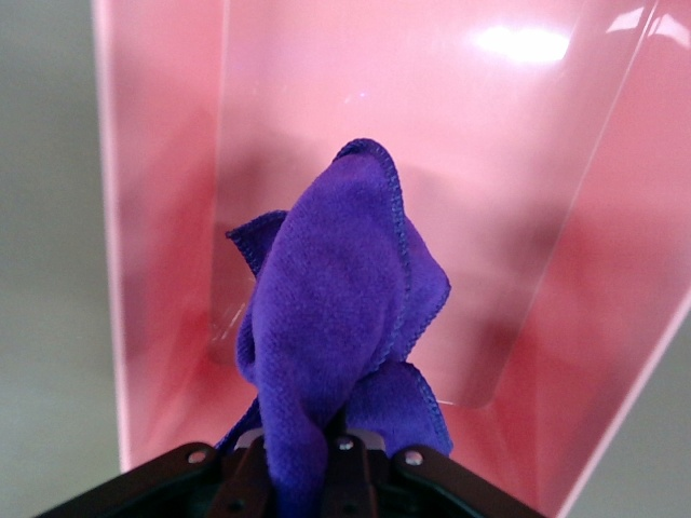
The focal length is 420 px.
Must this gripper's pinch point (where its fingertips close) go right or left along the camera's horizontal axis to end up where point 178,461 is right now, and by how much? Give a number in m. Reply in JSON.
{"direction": "left", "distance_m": 0.033}

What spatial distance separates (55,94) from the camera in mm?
244

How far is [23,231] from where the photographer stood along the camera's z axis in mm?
281

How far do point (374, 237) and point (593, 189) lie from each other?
0.163 meters

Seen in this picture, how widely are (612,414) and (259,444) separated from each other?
167 mm

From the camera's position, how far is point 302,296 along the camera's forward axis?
0.134 meters

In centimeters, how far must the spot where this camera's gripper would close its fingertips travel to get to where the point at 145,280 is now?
10.5

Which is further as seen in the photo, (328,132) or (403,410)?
(328,132)

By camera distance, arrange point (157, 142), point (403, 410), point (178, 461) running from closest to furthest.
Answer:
point (178, 461) < point (403, 410) < point (157, 142)

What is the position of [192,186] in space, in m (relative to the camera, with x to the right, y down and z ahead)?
(-0.084, -0.040, 0.226)

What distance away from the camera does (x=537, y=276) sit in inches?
10.91

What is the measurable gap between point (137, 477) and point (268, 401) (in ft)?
0.118

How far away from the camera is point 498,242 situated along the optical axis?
26.9 cm

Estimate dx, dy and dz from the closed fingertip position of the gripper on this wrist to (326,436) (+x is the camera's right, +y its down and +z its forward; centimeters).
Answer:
(0.4, -0.7, -4.0)

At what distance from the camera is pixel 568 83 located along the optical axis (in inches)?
9.05

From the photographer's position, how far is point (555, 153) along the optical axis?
0.805 ft

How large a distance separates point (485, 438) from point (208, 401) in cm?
19.7

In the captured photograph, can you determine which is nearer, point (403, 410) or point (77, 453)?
point (403, 410)

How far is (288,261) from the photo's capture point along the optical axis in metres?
0.138

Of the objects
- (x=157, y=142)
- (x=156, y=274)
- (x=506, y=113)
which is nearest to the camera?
(x=157, y=142)

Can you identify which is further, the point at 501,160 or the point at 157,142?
the point at 501,160

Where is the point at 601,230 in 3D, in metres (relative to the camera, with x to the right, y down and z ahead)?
(0.139, -0.017, 0.226)

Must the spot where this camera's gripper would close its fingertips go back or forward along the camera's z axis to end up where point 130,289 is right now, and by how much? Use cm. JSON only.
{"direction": "forward", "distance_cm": 2.3}

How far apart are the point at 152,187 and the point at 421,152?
5.81 inches

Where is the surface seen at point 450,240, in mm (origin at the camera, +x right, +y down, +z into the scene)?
(66, -13, 269)

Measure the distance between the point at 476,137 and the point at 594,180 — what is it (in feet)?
0.239

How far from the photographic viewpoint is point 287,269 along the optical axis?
0.449ft
